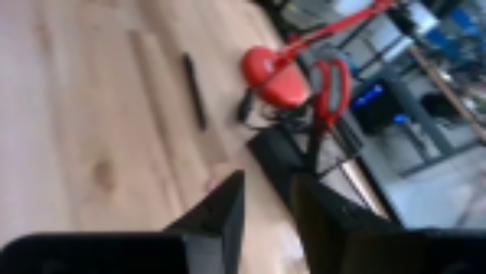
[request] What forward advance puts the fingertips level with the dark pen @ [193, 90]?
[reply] about 27.4 centimeters
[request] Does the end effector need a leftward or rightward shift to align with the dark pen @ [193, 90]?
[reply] left
